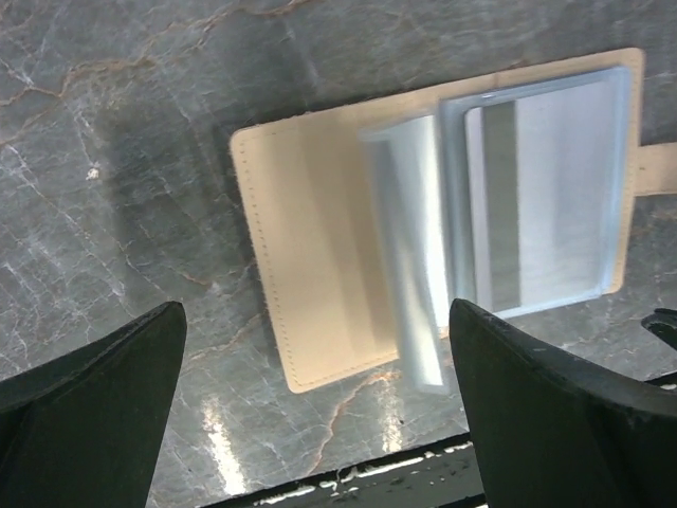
Q1. how far point (214,170) from point (177,162)
Give it in mm.
A1. 13mm

Q2. In this picture, how far from the camera is point (214,170), in mm?
A2. 159mm

Q3. What's the range from the camera to point (177,162), in mm?
A3. 155mm

Q4. What is the distance between point (570,230) and point (190,397), measured point to point, in mm?
A4. 171mm

Q5. Find the depth of point (449,403). Give it in mm.
A5. 224mm

Q6. How far away does point (567,312) sit from the point where this was shot, in mm?
A6. 221mm

Q7. What distance is point (587,278) from the camera at, in mm?
A7. 198mm

Q8. Checking: how far is point (570,230) from my camera right now, in mm?
A8. 188mm

